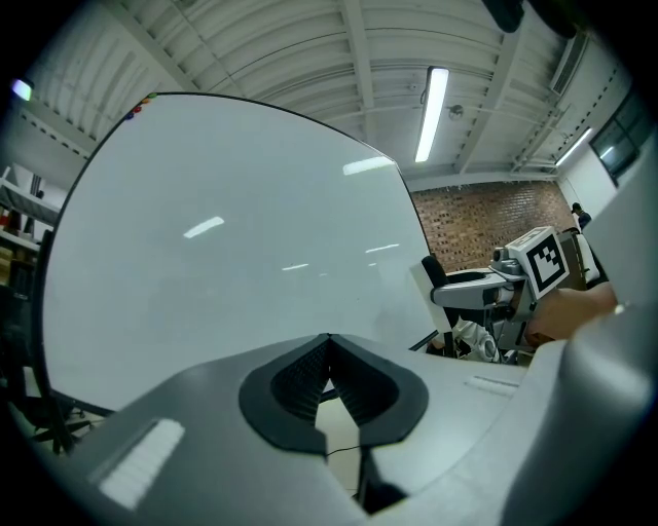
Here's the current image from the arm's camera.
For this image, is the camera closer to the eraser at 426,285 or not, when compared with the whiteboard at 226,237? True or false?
True
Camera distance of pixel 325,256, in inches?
14 in
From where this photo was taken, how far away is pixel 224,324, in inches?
8 in
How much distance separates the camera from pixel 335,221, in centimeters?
40 cm
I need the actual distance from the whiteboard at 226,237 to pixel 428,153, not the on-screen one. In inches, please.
103 in
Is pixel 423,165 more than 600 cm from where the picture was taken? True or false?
False
